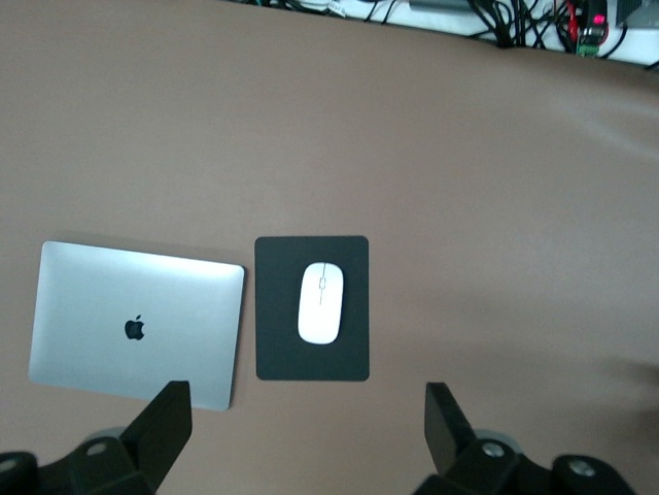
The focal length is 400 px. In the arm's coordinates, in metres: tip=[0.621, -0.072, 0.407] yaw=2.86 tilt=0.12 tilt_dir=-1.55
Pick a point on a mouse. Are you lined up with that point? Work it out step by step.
Mouse: pixel (321, 291)
Where the gripper would land: (336, 303)
Error right in the image ≈ -0.020 m
Error up in the image ≈ 0.017 m
Image right, in the arm's axes = (cos(yaw), sin(yaw)) = (cos(2.86), sin(2.86)) = (-0.961, 0.278)
Image up, in the arm's axes = (-sin(yaw), cos(yaw)) = (-0.278, -0.961)
Move = error right × image right + error up × image up = -0.020 × (-0.961, 0.278) + 0.017 × (-0.278, -0.961) = (0.014, -0.022) m
New position = tip + move = (0.621, -0.072) + (0.014, -0.022) = (0.635, -0.094) m
Distance to move = √(0.014² + (-0.022)²) = 0.026 m
Lined up (within 0.02 m)? 0.026 ≥ 0.02, so no
